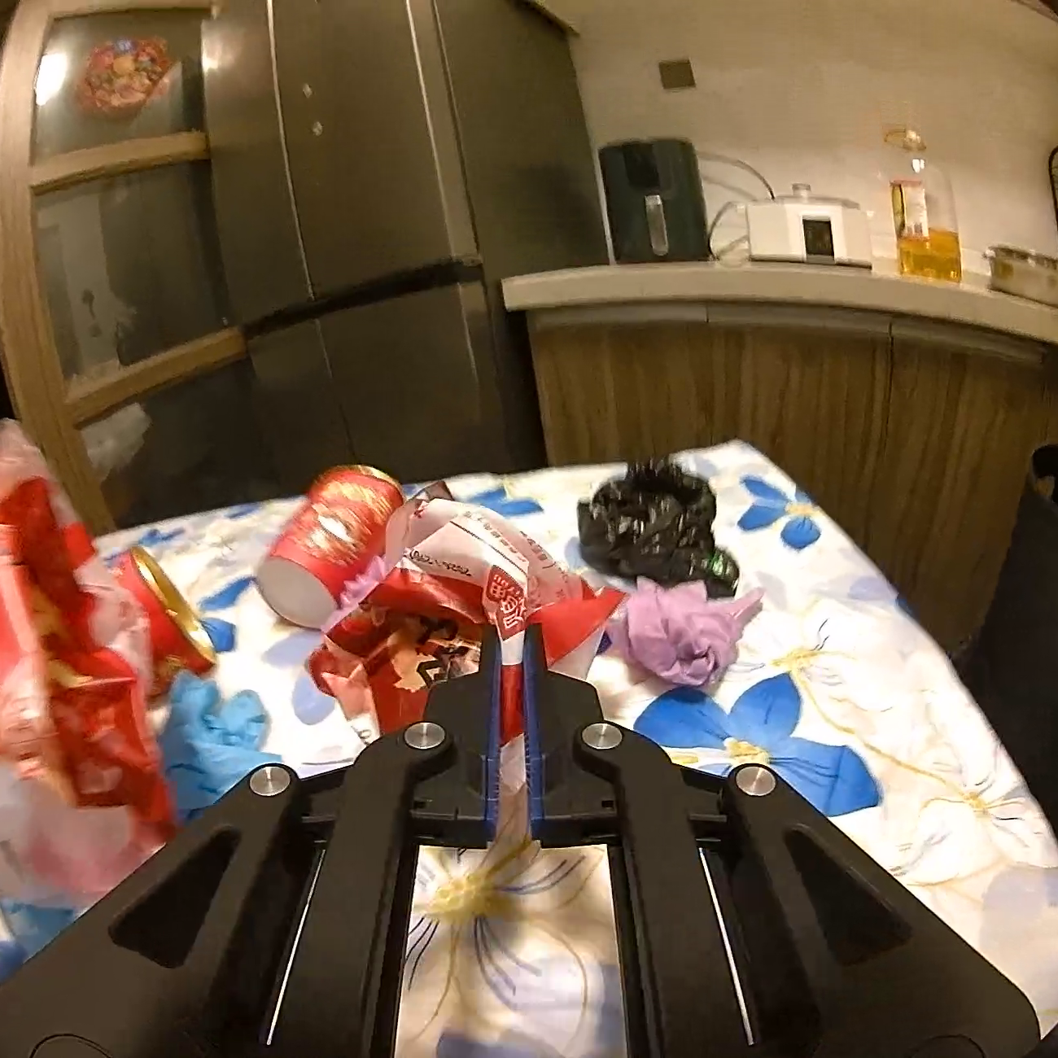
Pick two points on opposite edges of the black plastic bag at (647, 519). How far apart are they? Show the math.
Actual size ≈ 8.2 cm
Edges: (579, 504), (713, 534)
Size in pixels = √((713 - 579)² + (534 - 504)²) = 137 px
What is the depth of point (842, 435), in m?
0.64
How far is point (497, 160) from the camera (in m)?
0.73
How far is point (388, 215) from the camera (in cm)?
70.0
